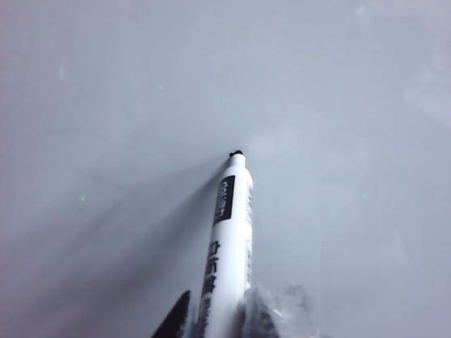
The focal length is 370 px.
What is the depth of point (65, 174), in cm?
19.4
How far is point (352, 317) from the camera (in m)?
0.206
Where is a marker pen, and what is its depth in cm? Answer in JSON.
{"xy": [228, 265], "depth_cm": 11.1}
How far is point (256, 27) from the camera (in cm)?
16.7
